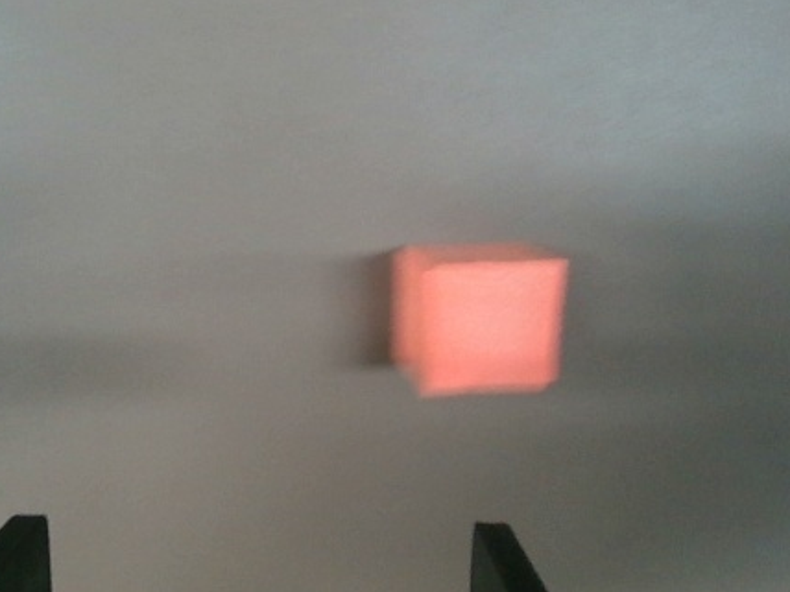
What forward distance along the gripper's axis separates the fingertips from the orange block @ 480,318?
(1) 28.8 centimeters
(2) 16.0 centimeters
(2)
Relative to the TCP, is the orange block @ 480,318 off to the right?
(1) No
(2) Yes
(2)
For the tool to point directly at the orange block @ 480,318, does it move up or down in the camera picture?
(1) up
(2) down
(1)
